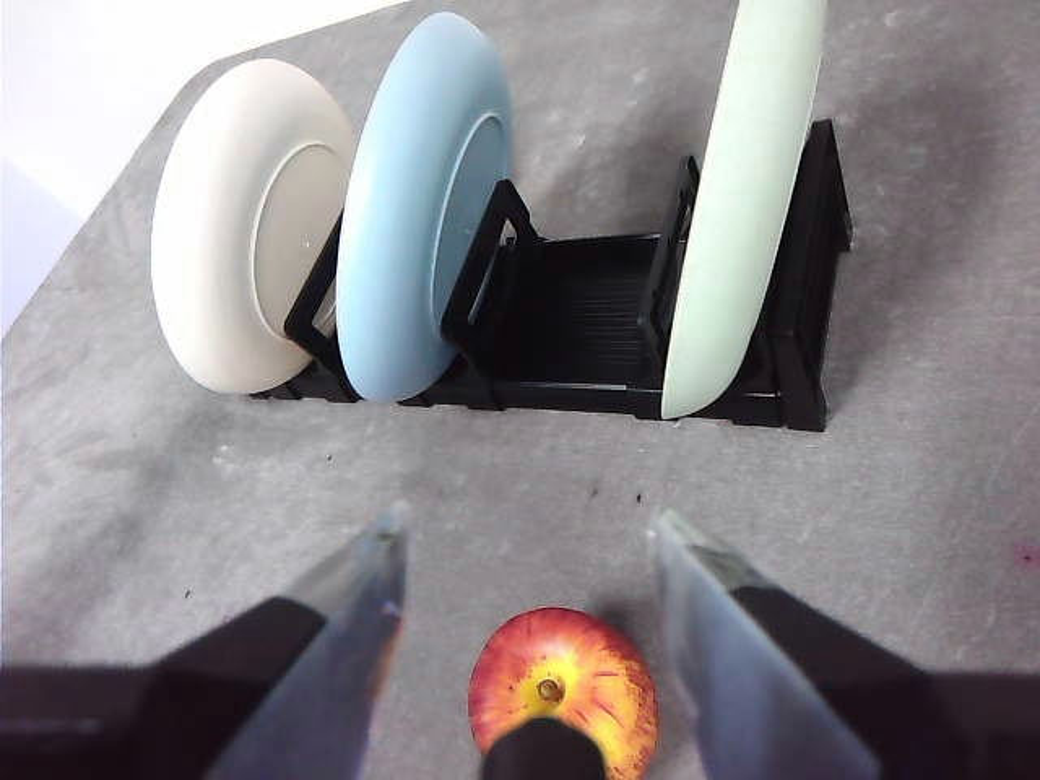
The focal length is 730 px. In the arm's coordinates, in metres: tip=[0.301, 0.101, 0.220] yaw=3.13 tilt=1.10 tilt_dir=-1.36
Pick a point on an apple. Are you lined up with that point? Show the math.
Apple: at (554, 662)
Going straight down, the gripper lands at: (745, 772)
Offset right in the picture ≈ -0.054 m
Offset up in the picture ≈ 0.030 m
Picture right, in the arm's axes = (cos(yaw), sin(yaw)) = (cos(3.13), sin(3.13)) = (-1.000, 0.012)
Picture up, in the arm's axes = (-sin(yaw), cos(yaw)) = (-0.012, -1.000)
Move = offset right · picture right + offset up · picture up = -0.054 · (-1.000, 0.012) + 0.030 · (-0.012, -1.000) = (0.054, -0.031) m
New position = tip + move = (0.301, 0.101) + (0.054, -0.031) = (0.355, 0.070) m
Length of the move = √(0.054² + (-0.031)²) = 0.062 m
Lined up (within 0.02 m)? 0.062 ≥ 0.02, so no
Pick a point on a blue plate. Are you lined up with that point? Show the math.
Blue plate: at (431, 161)
Going straight down, the gripper lands at: (745, 772)
Offset right in the picture ≈ -0.063 m
Offset up in the picture ≈ 0.206 m
Picture right, in the arm's axes = (cos(yaw), sin(yaw)) = (cos(3.13), sin(3.13)) = (-1.000, 0.012)
Picture up, in the arm's axes = (-sin(yaw), cos(yaw)) = (-0.012, -1.000)
Move = offset right · picture right + offset up · picture up = -0.063 · (-1.000, 0.012) + 0.206 · (-0.012, -1.000) = (0.061, -0.207) m
New position = tip + move = (0.301, 0.101) + (0.061, -0.207) = (0.362, -0.106) m
Length of the move = √(0.061² + (-0.207)²) = 0.216 m
Lined up (within 0.02 m)? 0.216 ≥ 0.02, so no
